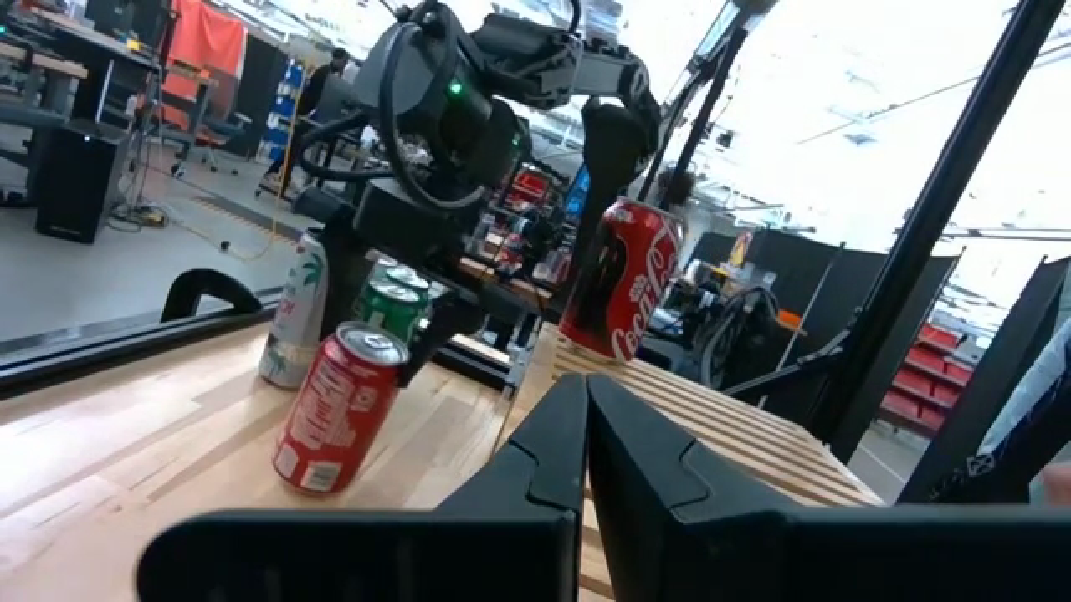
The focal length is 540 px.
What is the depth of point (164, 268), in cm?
315.7
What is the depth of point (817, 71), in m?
4.498
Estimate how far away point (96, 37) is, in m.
3.414
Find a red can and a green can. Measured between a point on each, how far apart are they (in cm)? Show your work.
Red can: pixel (347, 393), depth: about 38.7 cm
Green can: pixel (392, 308), depth: about 55.1 cm
Offset in the image plane: about 6.1 cm
Depth offset = 55.1 - 38.7 = 16.4 cm
Total distance = sqrt(offset in the image plane^2 + depth offset^2) = sqrt(6.1^2 + 16.4^2) = 17.5 cm
